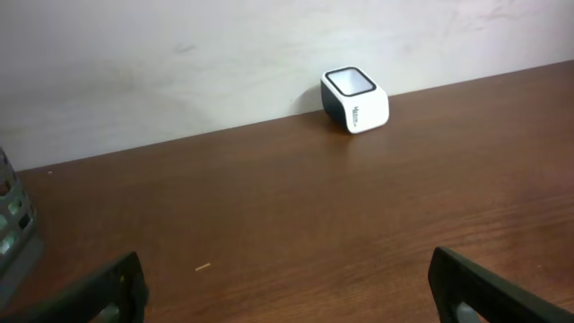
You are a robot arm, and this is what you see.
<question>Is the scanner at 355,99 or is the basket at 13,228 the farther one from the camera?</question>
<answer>The scanner</answer>
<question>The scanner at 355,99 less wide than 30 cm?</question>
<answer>Yes</answer>
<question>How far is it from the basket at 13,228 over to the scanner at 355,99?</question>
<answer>50.1 cm</answer>
